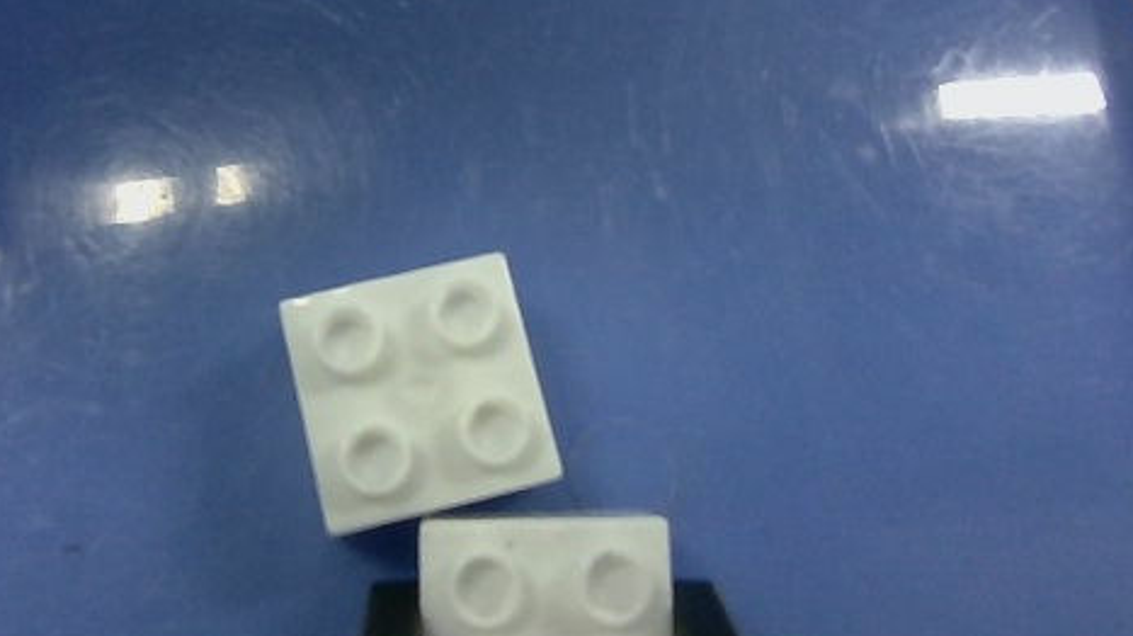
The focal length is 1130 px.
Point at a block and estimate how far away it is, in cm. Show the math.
Pixel: (413, 367)
Edge pixels: (391, 277), (446, 506)
Apparent size = sqrt((446 - 391)^2 + (506 - 277)^2) = 236 px
Real size: about 3.1 cm
Depth = focal length * real size / apparent size = 1130 * 3.1 / 236 = 14.8 cm
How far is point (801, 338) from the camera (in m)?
0.178
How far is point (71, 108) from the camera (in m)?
0.179
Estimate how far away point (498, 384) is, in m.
0.152
